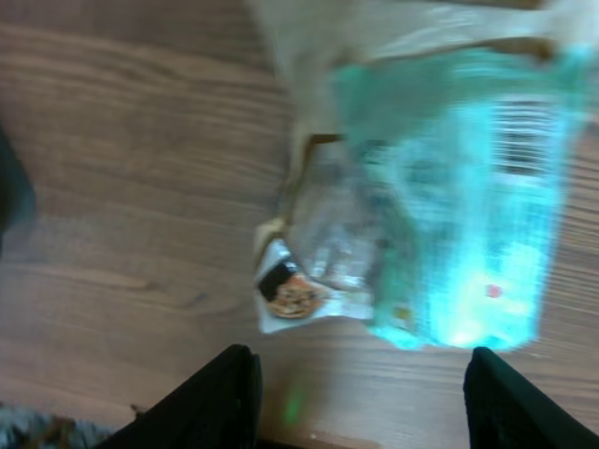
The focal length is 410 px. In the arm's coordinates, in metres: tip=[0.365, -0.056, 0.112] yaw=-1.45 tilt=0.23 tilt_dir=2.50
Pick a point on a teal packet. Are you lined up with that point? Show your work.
Teal packet: pixel (462, 119)
Going straight down, the gripper lands at: (380, 223)
Error right in the picture ~ 0.023 m
Error up in the picture ~ 0.039 m
Picture right, in the arm's axes = (cos(yaw), sin(yaw)) = (cos(-1.45), sin(-1.45)) = (0.121, -0.993)
Picture up, in the arm's axes = (-sin(yaw), cos(yaw)) = (0.993, 0.121)
Move = error right * picture right + error up * picture up = 0.023 * (0.121, -0.993) + 0.039 * (0.993, 0.121) = (0.042, -0.018) m
Target = tip + move = (0.365, -0.056) + (0.042, -0.018) = (0.407, -0.074) m
Distance to move = sqrt(0.042**2 + (-0.018)**2) = 0.046 m
Lined up (within 0.02 m)? 0.046 >= 0.02, so no
